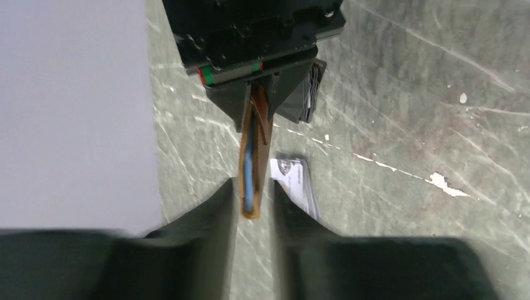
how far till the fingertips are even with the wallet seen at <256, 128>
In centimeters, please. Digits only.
3.9
